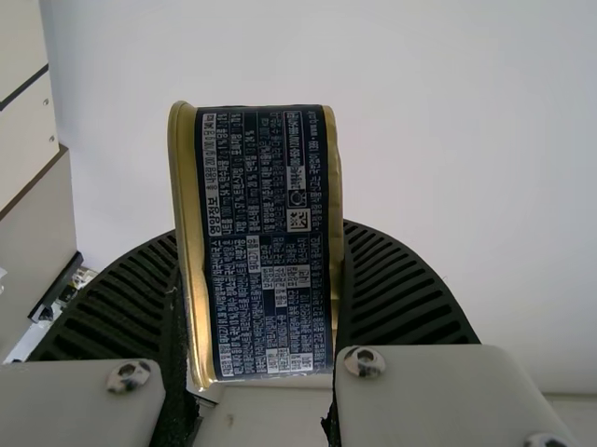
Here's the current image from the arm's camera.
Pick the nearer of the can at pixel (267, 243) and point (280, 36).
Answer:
can at pixel (267, 243)
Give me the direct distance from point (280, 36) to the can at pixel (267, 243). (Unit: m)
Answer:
0.515
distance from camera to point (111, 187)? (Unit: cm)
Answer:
102.7
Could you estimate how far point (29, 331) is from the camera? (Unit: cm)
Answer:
154.4
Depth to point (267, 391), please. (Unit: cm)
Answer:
156.7
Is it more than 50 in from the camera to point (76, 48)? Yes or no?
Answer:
no
